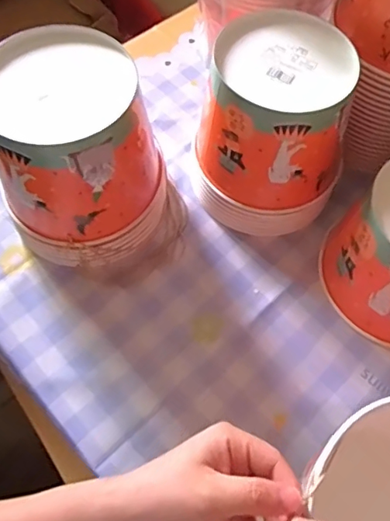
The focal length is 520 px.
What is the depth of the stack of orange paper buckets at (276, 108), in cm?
53.7
